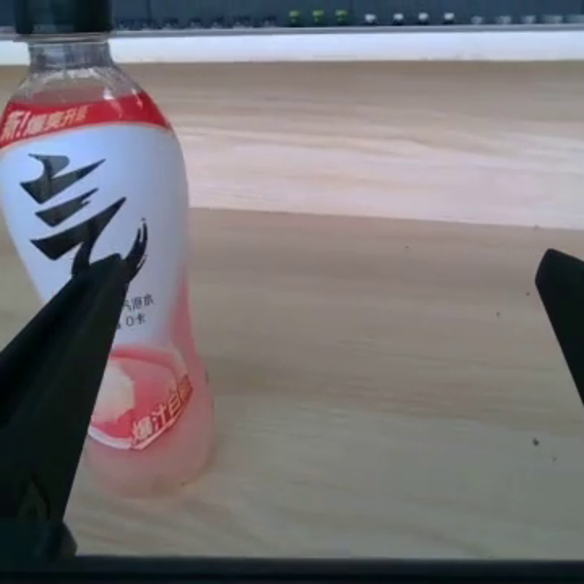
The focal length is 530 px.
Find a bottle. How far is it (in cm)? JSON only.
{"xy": [91, 176], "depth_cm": 16.2}
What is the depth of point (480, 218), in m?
0.515
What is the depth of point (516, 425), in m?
0.291
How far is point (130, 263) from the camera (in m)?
0.182
